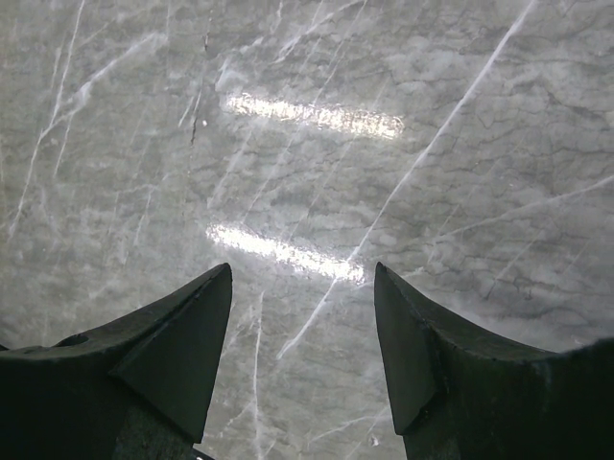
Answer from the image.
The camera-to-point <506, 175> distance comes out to 20.2 cm.
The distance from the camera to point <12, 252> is 35.9 cm.
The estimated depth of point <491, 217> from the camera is 20.7 cm.
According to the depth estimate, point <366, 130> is 22.7 cm from the camera.
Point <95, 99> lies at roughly 30.1 cm from the camera.
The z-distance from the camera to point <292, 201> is 24.9 cm.
